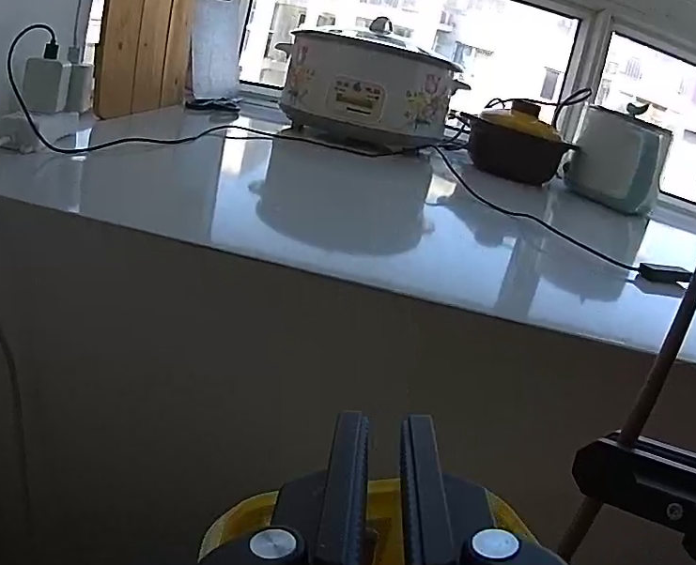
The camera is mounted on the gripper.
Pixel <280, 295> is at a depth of 35.4 centimeters.
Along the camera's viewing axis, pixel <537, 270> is 44.7 centimeters out.
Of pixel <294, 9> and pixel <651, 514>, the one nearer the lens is pixel <651, 514>.
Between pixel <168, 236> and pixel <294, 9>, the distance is 82.3 centimeters.
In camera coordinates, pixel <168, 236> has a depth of 35.2 centimeters.
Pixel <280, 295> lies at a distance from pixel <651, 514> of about 25.9 centimeters.
